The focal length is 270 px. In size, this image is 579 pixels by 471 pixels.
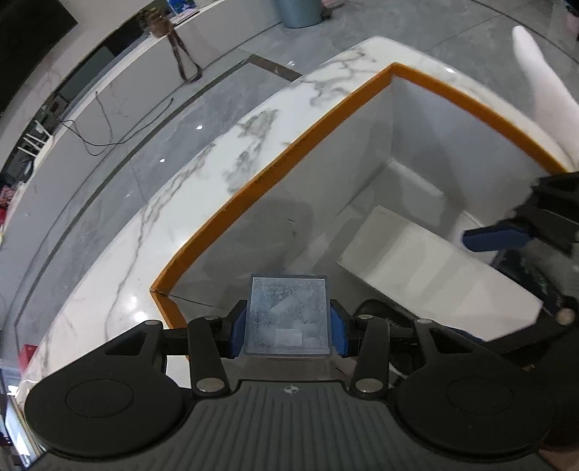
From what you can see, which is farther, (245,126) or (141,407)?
(245,126)

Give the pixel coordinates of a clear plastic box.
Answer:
[288,314]

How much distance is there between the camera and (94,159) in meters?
1.108

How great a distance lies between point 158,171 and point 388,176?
972 mm

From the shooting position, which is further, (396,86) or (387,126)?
(387,126)

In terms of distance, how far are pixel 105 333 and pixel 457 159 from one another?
414 millimetres

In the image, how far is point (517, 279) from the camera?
0.489ft

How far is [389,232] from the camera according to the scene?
188 millimetres

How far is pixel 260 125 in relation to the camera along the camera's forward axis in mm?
304

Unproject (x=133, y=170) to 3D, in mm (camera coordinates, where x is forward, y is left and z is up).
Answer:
(1019, 692, 314)

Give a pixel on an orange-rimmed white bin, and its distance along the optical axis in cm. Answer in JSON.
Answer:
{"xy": [275, 170], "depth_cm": 14.4}

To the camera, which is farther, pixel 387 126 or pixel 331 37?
pixel 331 37

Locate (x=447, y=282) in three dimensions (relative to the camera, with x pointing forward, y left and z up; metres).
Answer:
(0.160, -0.106, -0.027)

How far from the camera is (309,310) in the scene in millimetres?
138

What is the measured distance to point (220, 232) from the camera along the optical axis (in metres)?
0.141

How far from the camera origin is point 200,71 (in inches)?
45.38

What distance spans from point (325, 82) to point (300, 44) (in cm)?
101.9

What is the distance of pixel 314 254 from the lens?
0.735ft

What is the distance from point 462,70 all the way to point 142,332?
1.223m
